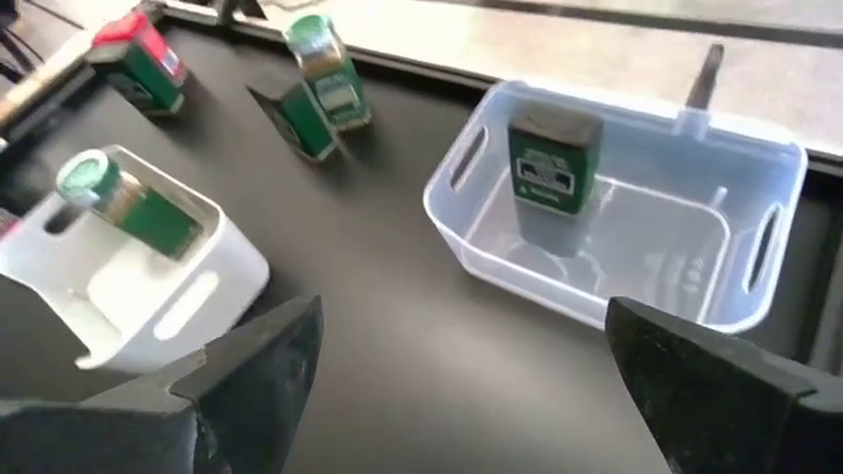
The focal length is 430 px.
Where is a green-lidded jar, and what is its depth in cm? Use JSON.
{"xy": [95, 184], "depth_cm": 32.2}
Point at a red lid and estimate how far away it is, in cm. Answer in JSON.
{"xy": [119, 32], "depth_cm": 50.5}
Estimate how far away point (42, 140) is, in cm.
57.7
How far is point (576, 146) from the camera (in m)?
0.27
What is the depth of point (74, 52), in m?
0.66
